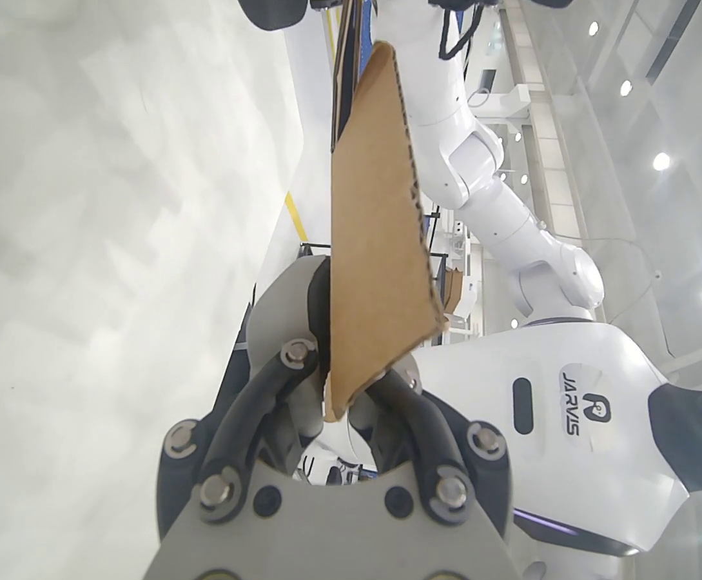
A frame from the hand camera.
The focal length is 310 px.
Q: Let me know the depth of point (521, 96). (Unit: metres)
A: It's 5.259m away.
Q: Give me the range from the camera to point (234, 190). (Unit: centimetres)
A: Depth: 39.7cm.
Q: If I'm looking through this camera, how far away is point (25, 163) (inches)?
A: Depth: 6.2in.
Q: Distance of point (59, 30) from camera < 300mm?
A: yes
